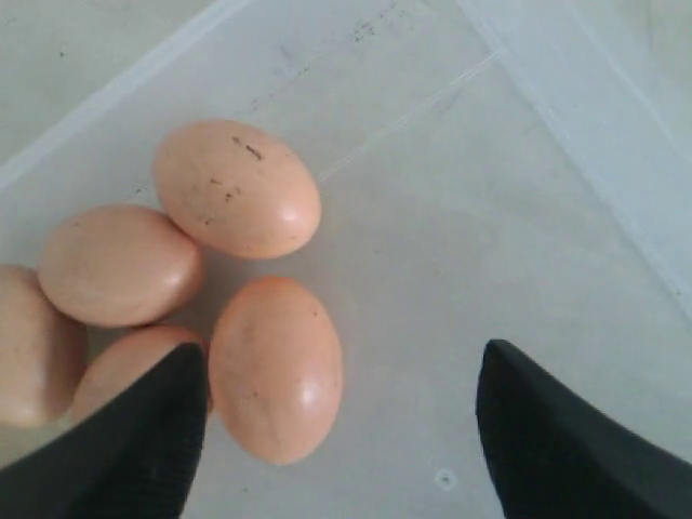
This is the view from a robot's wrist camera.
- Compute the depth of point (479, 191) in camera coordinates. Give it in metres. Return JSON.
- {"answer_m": 0.191}
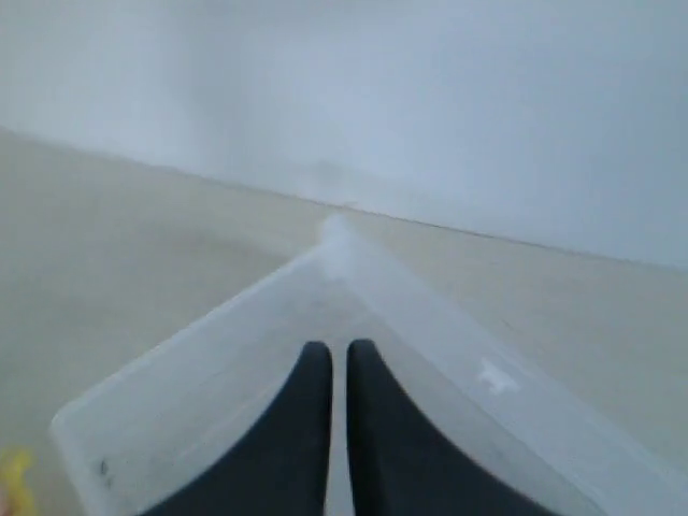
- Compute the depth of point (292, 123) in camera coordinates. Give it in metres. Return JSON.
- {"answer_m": 0.507}
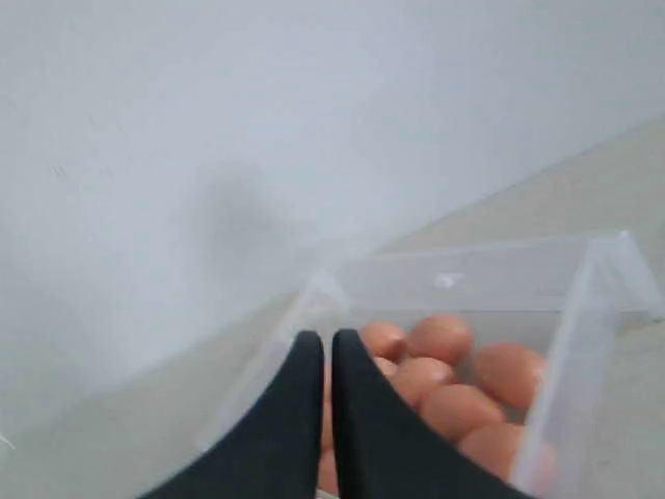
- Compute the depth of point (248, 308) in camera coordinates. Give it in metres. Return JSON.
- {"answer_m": 0.799}
